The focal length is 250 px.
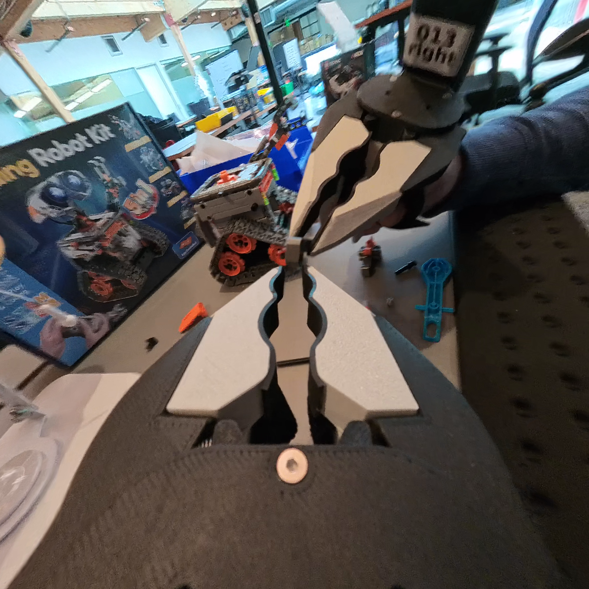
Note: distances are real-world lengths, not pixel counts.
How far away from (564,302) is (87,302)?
0.49 meters

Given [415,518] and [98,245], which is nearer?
[415,518]

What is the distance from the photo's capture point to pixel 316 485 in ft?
0.15

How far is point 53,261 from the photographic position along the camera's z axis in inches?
11.96

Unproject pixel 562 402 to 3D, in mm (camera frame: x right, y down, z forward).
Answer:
(144, 58, 133)

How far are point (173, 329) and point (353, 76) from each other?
171.2 centimetres

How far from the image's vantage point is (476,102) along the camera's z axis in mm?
1502

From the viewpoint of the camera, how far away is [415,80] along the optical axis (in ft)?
0.58

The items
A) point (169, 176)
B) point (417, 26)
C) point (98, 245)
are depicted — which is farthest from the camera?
point (169, 176)

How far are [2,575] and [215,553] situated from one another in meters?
0.29

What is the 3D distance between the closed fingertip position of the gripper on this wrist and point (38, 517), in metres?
0.28

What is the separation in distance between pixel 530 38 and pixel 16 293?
2424 millimetres

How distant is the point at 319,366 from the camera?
0.07m

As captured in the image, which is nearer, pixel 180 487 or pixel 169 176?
pixel 180 487

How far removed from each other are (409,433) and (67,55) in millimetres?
7820

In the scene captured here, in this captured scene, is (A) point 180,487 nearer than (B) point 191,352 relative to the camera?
Yes

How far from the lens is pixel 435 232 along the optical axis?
29.4cm

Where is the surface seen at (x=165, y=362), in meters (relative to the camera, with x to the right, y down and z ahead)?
(-0.040, 0.021, 0.076)

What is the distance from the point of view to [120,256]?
14.28 inches

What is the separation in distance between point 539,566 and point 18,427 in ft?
1.42

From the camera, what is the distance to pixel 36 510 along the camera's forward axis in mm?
202

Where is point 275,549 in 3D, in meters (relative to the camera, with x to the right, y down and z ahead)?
(-0.003, 0.041, 0.039)

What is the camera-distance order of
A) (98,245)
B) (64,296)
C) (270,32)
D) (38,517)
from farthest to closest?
(270,32), (98,245), (64,296), (38,517)

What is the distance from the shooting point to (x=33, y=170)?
28.7 cm

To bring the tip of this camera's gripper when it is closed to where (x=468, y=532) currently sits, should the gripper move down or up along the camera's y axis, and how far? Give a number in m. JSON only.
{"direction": "down", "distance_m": 0.055}

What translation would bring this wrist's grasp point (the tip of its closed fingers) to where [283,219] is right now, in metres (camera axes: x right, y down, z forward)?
(-0.016, -0.095, 0.212)

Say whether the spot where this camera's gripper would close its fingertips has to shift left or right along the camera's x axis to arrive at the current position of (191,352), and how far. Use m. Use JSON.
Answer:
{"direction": "left", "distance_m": 0.033}
